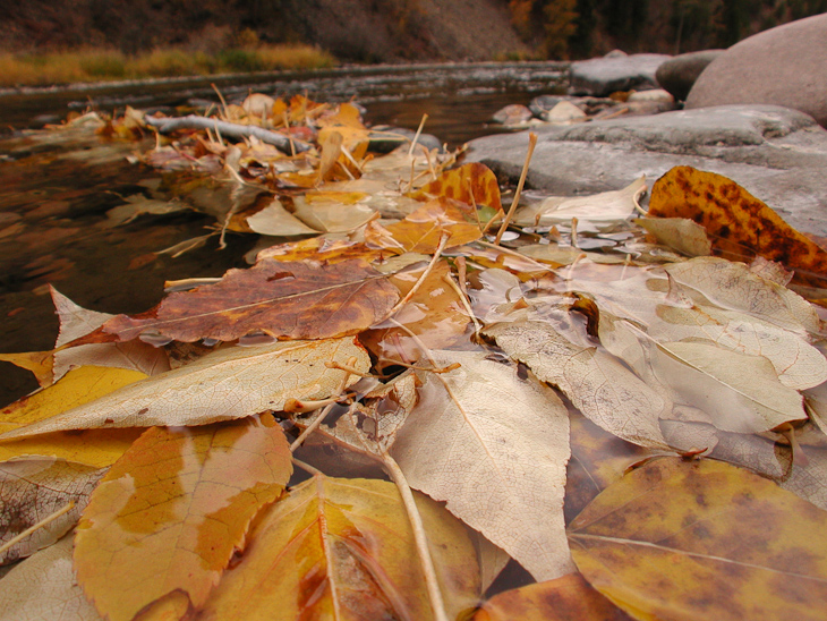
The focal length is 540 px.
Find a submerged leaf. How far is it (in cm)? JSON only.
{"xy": [346, 559], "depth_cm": 12.1}
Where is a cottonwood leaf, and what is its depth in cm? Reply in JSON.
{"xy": [269, 304], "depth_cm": 17.3}
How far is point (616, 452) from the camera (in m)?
0.144
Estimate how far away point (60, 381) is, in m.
0.158
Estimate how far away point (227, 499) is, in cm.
12.6
